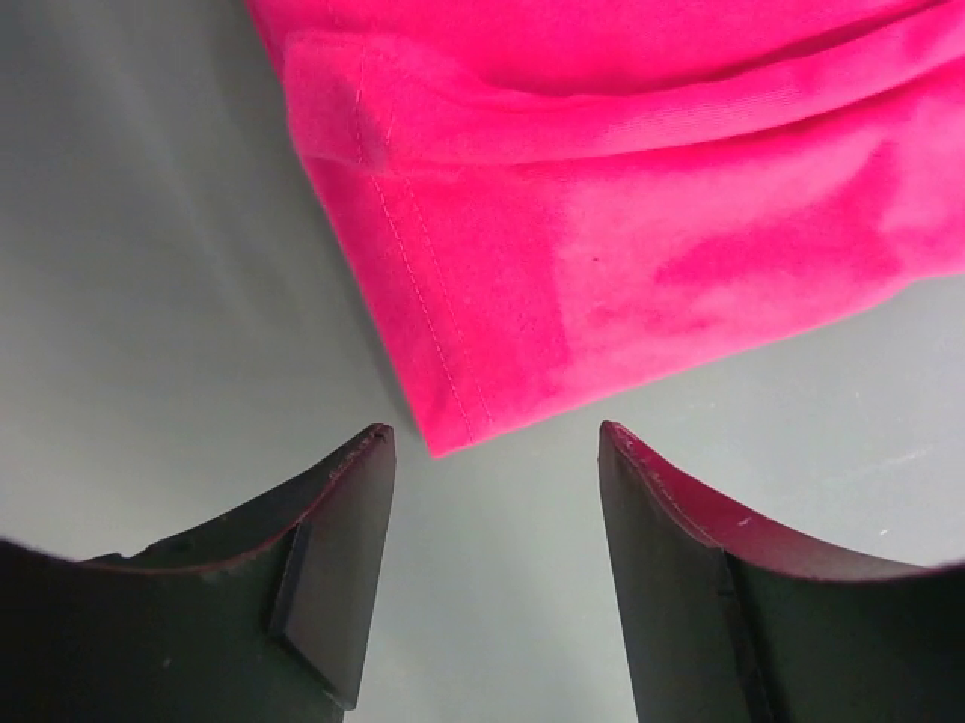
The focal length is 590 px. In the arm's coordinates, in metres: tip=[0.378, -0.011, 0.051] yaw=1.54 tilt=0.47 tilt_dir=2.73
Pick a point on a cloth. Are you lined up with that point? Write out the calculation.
Cloth: at (588, 199)
Spot straight below the gripper: (476, 385)
Error right in the image ≈ 0.028 m
Error up in the image ≈ 0.055 m
Image right, in the arm's axes = (cos(yaw), sin(yaw)) = (cos(1.54), sin(1.54)) = (0.031, 1.000)
Image up, in the arm's axes = (-sin(yaw), cos(yaw)) = (-1.000, 0.031)
Move = error right × image right + error up × image up = 0.028 × (0.031, 1.000) + 0.055 × (-1.000, 0.031) = (-0.054, 0.030) m
Target = tip + move = (0.378, -0.011) + (-0.054, 0.030) = (0.324, 0.019) m
Length of the move = √((-0.054)² + 0.030²) = 0.062 m
Lined up (within 0.02 m)? 0.062 ≥ 0.02, so no
